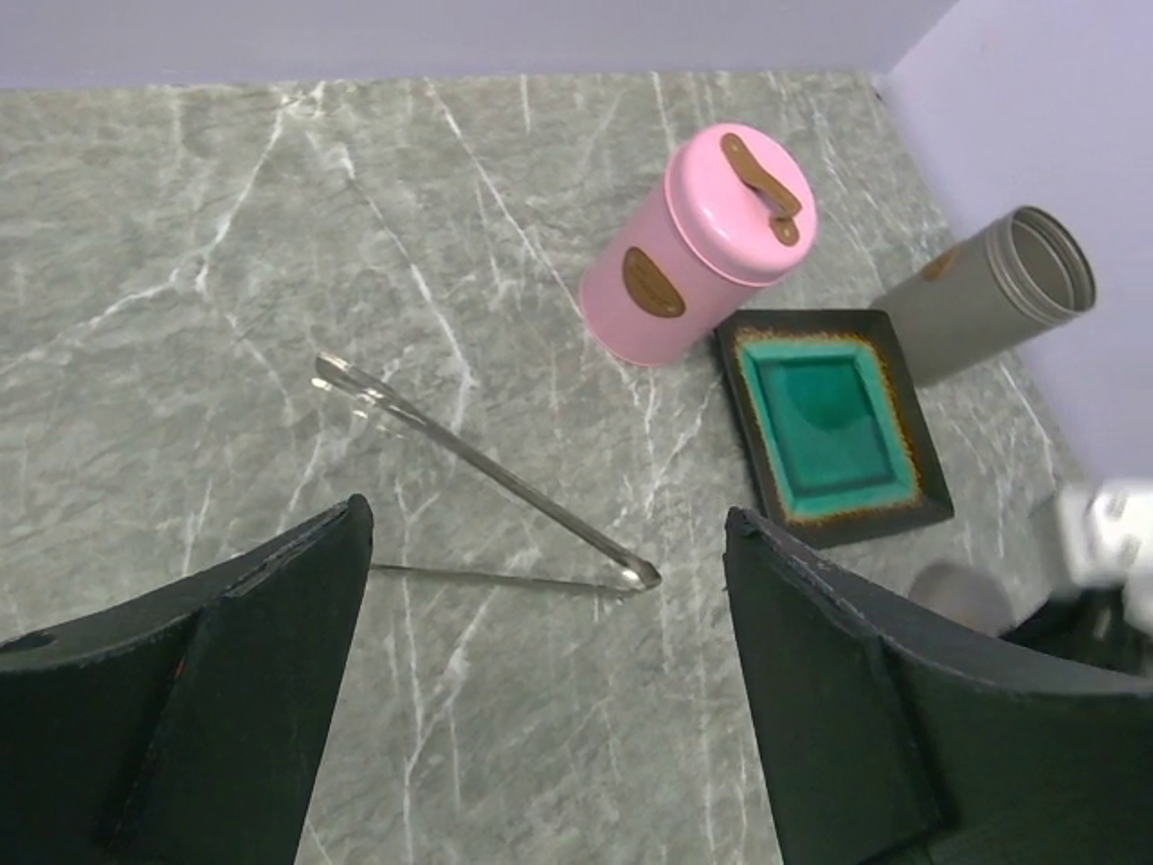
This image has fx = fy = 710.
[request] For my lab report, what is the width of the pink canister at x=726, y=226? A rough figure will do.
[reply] roughly 10 centimetres
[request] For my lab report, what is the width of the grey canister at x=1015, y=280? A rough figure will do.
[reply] roughly 10 centimetres
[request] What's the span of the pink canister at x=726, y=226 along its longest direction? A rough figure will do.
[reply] roughly 19 centimetres
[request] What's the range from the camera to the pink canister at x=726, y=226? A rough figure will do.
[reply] roughly 43 centimetres
